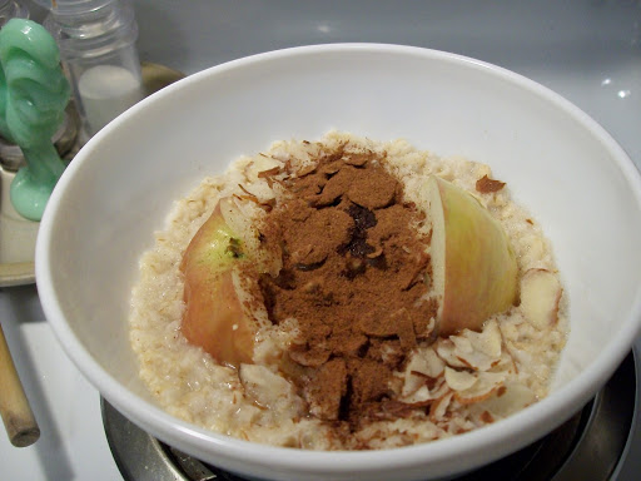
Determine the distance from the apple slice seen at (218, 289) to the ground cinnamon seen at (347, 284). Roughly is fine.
4 centimetres
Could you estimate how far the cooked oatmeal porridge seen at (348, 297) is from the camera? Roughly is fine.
30 centimetres
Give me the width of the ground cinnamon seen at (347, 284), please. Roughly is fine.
5 centimetres
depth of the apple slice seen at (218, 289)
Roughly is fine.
29 centimetres
